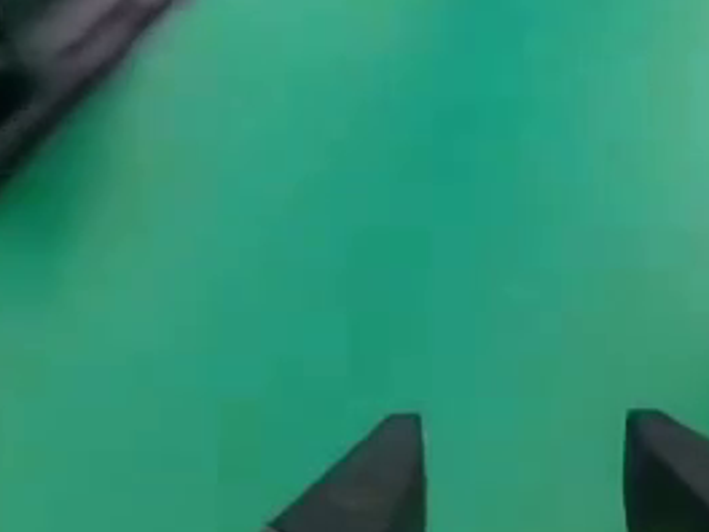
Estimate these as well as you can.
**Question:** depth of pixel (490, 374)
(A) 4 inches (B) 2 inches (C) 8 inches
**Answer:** C

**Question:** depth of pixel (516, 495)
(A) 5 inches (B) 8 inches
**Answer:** B

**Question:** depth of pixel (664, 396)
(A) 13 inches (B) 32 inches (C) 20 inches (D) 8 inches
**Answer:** D

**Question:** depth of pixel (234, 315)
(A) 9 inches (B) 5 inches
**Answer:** A

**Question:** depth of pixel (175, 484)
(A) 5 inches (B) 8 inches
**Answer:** B

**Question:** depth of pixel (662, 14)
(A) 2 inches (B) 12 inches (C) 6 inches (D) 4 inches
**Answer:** B

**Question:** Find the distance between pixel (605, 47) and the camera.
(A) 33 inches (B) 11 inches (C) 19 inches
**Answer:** B

